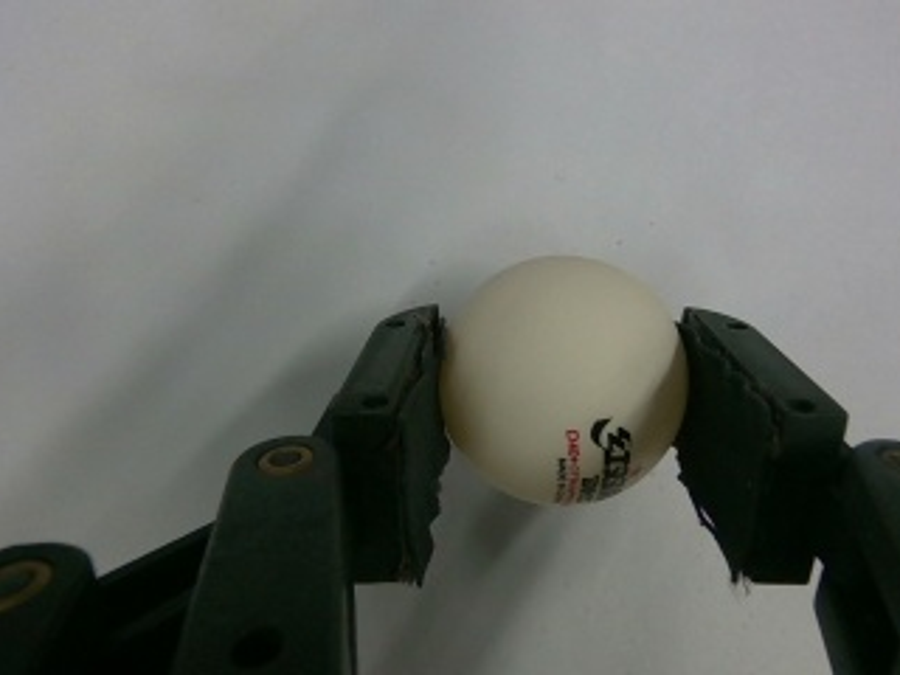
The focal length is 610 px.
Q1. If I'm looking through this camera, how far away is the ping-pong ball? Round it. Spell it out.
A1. Seven centimetres

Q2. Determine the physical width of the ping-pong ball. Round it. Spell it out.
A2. Three centimetres

